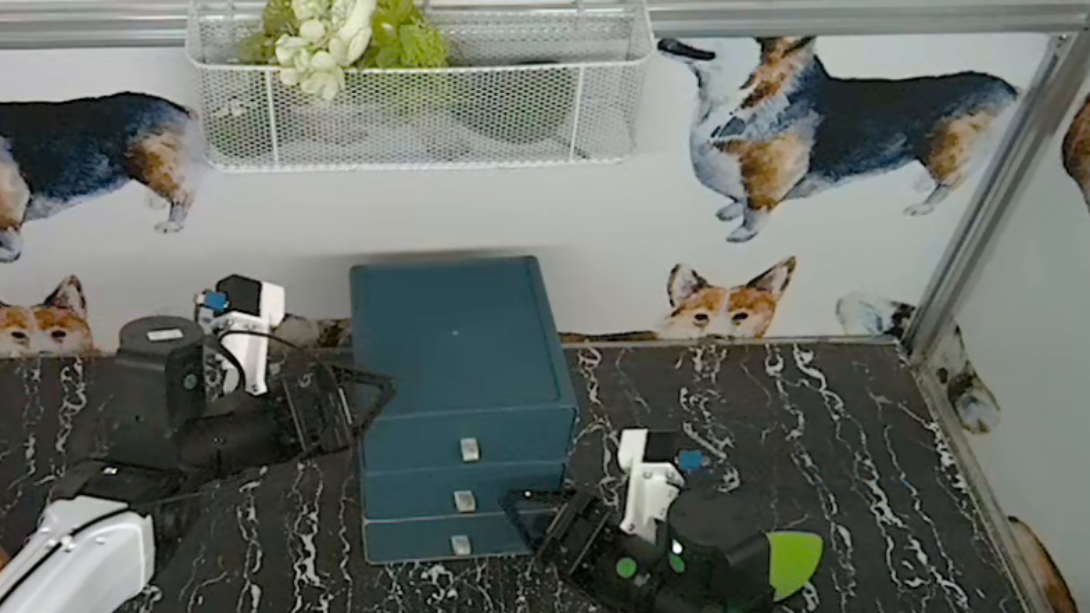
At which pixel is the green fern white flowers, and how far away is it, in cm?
(334, 14), 80.8 cm
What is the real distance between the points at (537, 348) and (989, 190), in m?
0.557
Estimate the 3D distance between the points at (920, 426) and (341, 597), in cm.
68.6
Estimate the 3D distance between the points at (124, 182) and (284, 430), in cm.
46.2
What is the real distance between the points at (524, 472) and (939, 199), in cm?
58.7
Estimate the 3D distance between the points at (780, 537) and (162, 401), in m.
0.684
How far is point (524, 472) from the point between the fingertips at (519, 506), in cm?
8.5
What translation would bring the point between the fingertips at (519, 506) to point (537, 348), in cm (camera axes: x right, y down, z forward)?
2.4, -13.9, 6.3
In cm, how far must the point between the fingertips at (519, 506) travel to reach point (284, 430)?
22.4
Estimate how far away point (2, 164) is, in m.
1.074
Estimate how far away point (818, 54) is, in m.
1.009
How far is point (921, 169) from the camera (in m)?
1.109
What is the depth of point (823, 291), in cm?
123.3
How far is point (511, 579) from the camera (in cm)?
103.9
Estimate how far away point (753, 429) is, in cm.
116.9
